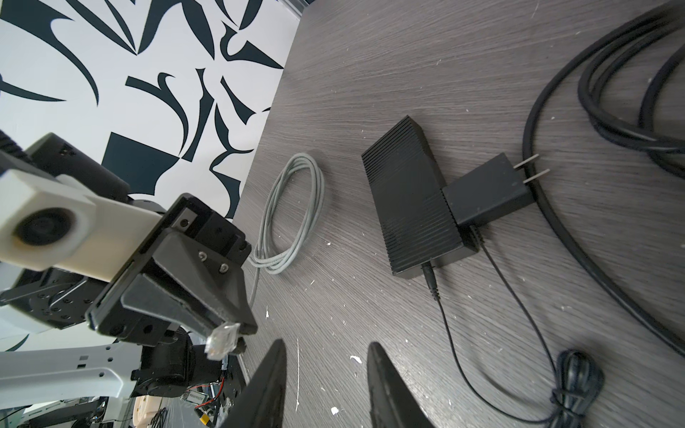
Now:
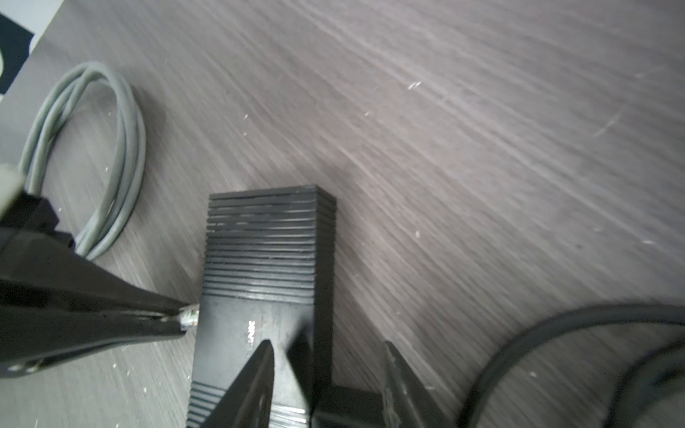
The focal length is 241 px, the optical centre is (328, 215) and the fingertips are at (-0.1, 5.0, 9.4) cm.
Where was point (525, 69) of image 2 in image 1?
[486, 20]
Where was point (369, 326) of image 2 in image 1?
[461, 161]
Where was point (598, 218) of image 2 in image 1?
[550, 42]
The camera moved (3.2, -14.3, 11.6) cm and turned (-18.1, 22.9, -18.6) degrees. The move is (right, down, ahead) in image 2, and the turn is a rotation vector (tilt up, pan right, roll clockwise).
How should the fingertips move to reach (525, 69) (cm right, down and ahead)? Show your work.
Match in image 1: (486, 20)
Lens distortion: small, but non-square pixels can throw off triangulation
Depth ≈ 11.4 cm
Right of the camera ≈ 9.4 cm
Down from the camera ≈ -6.5 cm
From the fingertips = (right, down, depth) - fingertips = (9.4, -6.5, 11.4) - (-0.1, 5.0, 9.4) = (9.5, -11.5, 2.0) cm
If I closed now, would that point be between the fingertips? no
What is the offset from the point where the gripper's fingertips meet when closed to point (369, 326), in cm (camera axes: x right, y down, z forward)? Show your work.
Match in image 1: (461, 161)
Lens distortion: small
Without the rotation = (461, 161) rotated by (18.1, -22.9, 18.6) degrees = (382, 118)
Parallax in y = 118 - 326 = -208 px
Pixels from centre = 118 - 215 = -97 px
Depth = (focal length * move down - pixels from centre * move ahead) / parallax = (241 * (-14.3) - (-97) * 11.6) / (-208) = (-3446.3 - (-1125.2)) / (-208) = -2321.1 / (-208) = 11.2 cm
Right of the camera ≈ 1.9 cm
Down from the camera ≈ 4.9 cm
From the fingertips = (right, down, depth) - fingertips = (1.9, 4.9, 11.2) - (-0.1, 5.0, 9.4) = (2.0, -0.1, 1.8) cm
If I closed now, would that point be between the fingertips? no
